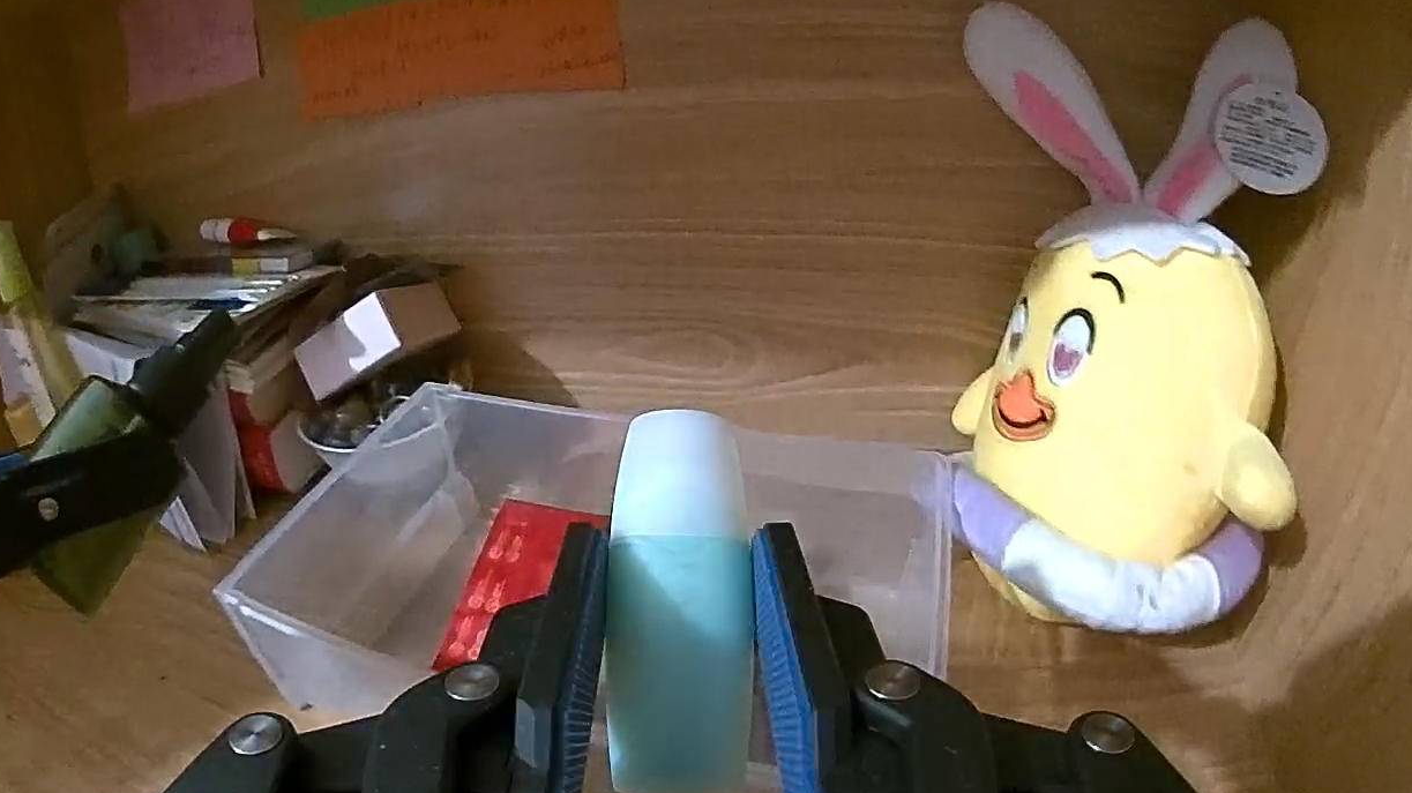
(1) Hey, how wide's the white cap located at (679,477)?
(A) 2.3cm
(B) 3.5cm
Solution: (A) 2.3cm
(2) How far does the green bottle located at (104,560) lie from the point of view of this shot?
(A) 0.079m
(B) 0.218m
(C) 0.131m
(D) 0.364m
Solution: (C) 0.131m
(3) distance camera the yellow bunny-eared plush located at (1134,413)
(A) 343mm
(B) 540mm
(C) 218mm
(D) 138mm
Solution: (C) 218mm
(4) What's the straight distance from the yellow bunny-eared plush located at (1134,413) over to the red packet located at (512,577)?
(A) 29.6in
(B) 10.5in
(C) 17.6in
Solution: (B) 10.5in
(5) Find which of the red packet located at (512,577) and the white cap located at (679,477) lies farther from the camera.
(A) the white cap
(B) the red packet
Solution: (B) the red packet
